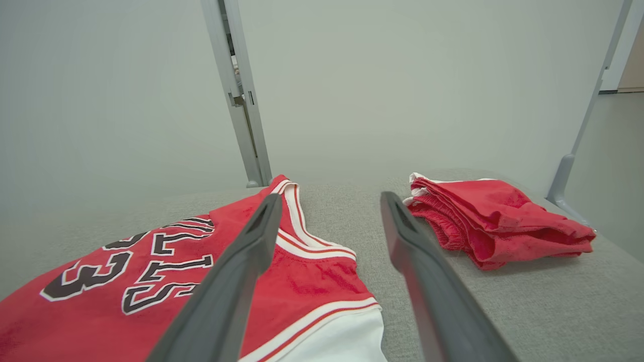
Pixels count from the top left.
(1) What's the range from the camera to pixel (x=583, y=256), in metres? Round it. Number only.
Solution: 0.26
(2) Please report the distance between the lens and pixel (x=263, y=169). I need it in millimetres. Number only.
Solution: 757
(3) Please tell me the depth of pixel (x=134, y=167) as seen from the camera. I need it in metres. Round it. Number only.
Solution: 0.74
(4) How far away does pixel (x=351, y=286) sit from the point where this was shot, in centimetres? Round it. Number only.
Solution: 23
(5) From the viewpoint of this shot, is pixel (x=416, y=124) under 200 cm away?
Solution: Yes.
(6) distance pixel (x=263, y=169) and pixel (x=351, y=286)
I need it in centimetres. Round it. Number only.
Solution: 58
